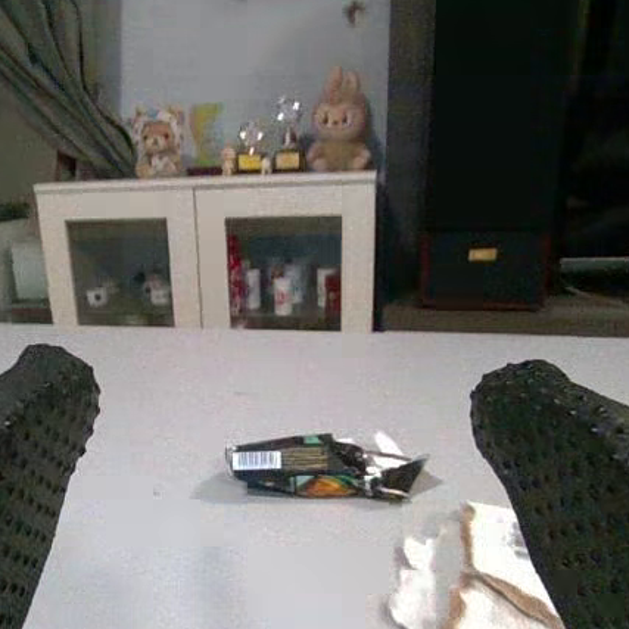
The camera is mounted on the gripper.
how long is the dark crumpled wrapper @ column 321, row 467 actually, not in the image approx. 4.7 inches
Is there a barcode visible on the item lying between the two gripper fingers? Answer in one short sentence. Yes, a white barcode label is visible on it.
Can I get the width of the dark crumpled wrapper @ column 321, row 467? approx. 1.6 inches
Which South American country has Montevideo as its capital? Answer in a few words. Uruguay
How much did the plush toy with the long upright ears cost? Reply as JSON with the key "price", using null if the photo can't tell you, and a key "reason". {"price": null, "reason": "The photo doesn't show what the plush toy cost."}
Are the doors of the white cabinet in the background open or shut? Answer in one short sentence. The cabinet doors are shut.
